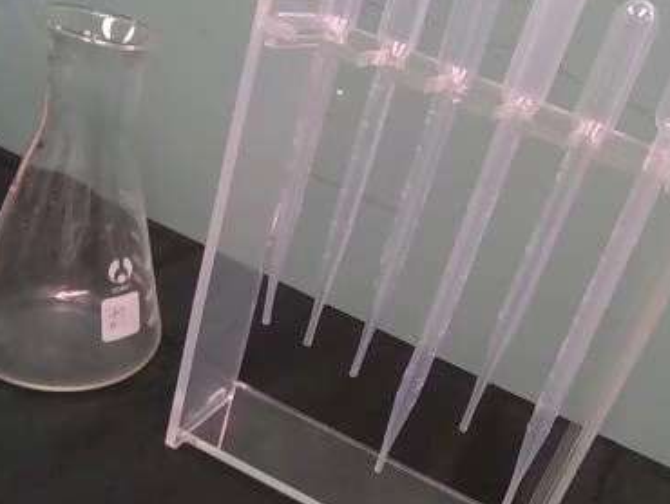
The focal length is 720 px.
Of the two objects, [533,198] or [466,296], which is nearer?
[533,198]

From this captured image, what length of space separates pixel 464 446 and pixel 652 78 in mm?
370

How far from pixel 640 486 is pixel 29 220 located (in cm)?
32.3

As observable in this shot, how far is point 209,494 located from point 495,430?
6.27 inches

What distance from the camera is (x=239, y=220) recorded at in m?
0.275

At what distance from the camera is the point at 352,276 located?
73.3 cm

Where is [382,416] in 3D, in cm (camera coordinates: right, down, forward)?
(2.5, 8.5, 36.7)

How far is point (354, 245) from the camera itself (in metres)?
0.720

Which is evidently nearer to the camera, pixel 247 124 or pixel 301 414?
pixel 247 124

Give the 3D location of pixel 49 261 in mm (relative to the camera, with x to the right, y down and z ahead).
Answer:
(-114, 5, 305)

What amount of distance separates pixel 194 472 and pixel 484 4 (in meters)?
0.216

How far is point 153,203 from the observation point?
0.848m

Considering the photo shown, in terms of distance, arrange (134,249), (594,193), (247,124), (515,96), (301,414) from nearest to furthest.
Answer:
1. (515,96)
2. (247,124)
3. (134,249)
4. (301,414)
5. (594,193)

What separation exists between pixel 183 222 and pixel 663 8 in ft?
1.781

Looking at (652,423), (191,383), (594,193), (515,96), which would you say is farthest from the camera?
(652,423)

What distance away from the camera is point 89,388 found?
326 mm

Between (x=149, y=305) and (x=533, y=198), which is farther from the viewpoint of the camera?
(x=533, y=198)

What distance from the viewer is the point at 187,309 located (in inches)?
16.31

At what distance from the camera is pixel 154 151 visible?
0.822m

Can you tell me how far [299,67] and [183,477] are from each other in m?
0.171

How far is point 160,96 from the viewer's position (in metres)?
0.795

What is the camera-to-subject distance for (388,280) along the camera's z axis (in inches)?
10.24

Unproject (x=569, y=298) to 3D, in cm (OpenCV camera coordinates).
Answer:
(21.4, 4.2, 63.0)
